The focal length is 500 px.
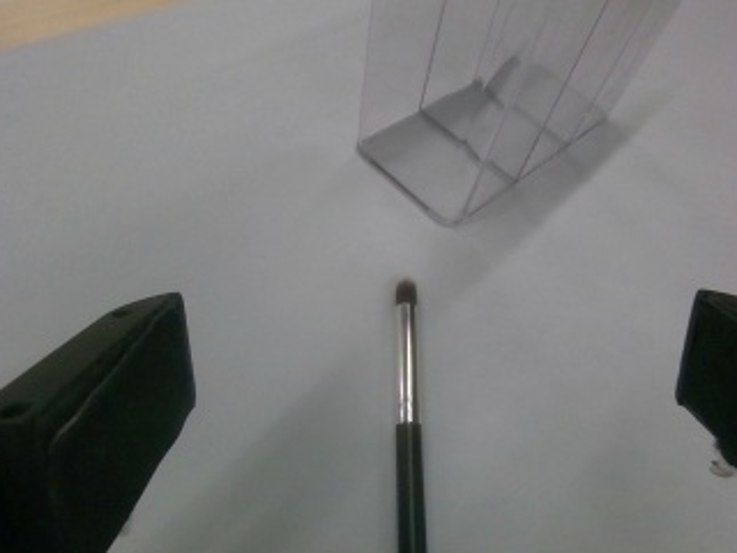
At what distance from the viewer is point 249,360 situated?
0.511ft

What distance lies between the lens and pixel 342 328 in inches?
6.53

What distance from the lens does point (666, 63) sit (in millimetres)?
290

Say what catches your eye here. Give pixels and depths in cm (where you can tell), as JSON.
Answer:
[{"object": "brush", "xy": [406, 390], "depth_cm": 15.6}, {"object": "clear organizer", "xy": [507, 104]}]

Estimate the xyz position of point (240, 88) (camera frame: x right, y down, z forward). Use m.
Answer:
(-0.058, -0.085, 0.227)

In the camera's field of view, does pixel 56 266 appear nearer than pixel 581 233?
Yes

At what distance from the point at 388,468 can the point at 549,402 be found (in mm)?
58

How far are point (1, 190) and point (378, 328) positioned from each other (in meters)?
0.14

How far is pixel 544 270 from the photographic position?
0.19m

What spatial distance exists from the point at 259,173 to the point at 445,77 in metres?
0.08

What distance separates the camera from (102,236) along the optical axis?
6.87 inches

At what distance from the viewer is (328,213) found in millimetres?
193

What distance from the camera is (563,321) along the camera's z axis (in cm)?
17.8

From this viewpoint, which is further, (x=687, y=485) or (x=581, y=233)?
(x=581, y=233)

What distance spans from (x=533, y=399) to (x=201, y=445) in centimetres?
10.2

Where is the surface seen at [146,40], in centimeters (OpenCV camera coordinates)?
(-10.5, -11.2, 23.8)

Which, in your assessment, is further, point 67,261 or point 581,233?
point 581,233

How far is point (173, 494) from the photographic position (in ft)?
0.43
